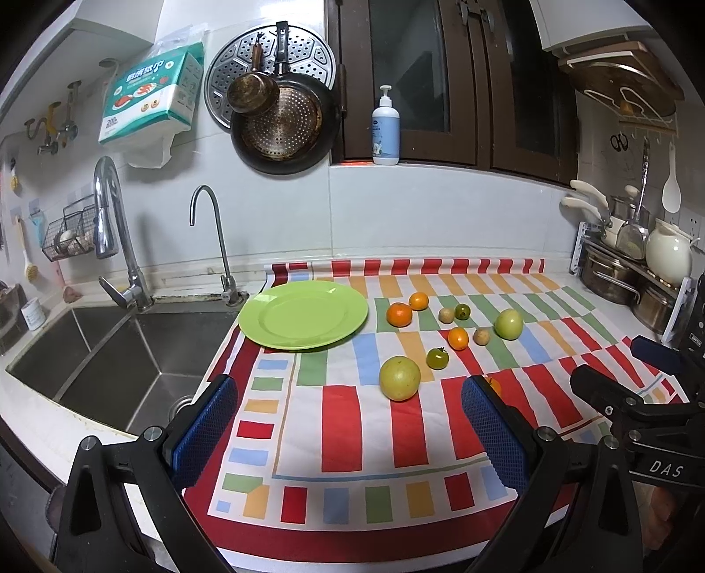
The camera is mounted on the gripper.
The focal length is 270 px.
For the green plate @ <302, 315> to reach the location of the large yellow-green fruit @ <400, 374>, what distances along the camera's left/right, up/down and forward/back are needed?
13.7 centimetres right, 5.4 centimetres down, 18.5 centimetres back

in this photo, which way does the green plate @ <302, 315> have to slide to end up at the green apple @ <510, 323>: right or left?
right

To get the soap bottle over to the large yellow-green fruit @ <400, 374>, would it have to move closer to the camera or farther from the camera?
closer

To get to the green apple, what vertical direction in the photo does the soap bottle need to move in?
down

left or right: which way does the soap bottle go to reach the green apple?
right

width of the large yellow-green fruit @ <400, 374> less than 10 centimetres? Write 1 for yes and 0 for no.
1

